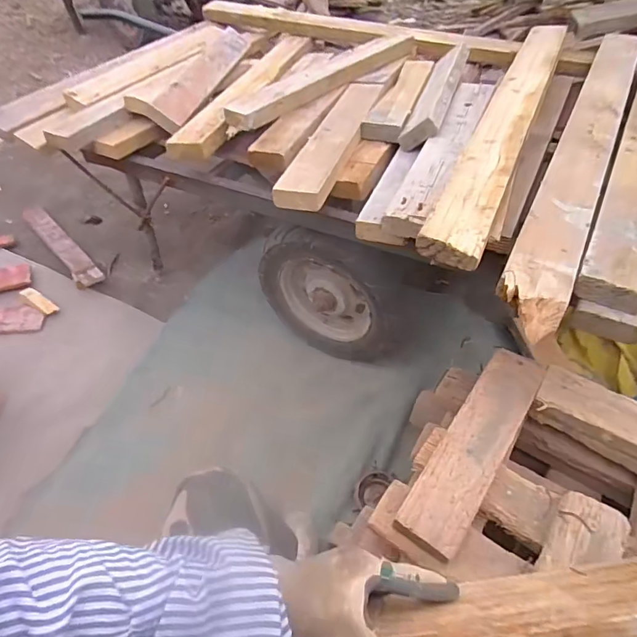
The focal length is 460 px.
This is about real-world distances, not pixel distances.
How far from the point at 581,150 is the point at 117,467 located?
1.213 metres

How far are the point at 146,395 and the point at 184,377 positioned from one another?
109 mm

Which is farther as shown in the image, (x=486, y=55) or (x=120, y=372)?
(x=120, y=372)

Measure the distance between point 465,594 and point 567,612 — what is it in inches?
3.25

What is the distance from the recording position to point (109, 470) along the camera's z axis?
3.692 ft

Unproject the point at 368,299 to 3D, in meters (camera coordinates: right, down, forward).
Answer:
(0.116, -0.044, 1.065)

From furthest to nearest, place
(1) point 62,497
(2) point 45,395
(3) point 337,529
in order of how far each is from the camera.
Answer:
(2) point 45,395 → (1) point 62,497 → (3) point 337,529

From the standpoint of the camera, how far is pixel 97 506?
108.3 centimetres

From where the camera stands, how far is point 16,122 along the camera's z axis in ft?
3.825

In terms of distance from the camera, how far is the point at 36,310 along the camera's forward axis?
54.88 inches

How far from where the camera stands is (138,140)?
1138 mm

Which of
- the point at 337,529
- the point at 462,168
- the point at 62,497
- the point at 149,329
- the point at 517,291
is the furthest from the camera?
the point at 149,329

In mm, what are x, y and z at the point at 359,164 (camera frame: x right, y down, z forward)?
(83, -313, 934)

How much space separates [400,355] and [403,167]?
473 mm

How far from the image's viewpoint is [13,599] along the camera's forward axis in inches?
11.64

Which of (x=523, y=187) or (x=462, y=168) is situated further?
(x=523, y=187)

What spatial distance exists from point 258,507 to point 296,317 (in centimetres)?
74.6

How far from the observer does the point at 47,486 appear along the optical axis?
1072mm

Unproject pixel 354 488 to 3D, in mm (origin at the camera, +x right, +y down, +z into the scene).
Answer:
(78, 370, 999)

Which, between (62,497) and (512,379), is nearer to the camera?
(512,379)

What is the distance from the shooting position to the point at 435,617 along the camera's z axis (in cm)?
39.1

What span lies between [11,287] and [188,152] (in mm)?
834

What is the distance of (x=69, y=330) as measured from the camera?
4.445ft
